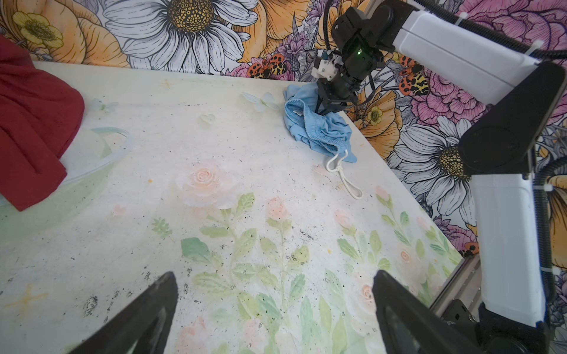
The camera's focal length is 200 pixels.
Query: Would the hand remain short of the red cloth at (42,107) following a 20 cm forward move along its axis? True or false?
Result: True
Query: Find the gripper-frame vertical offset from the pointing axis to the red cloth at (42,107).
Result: Up: 3.2 cm
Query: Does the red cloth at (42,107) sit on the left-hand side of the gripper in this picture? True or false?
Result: True
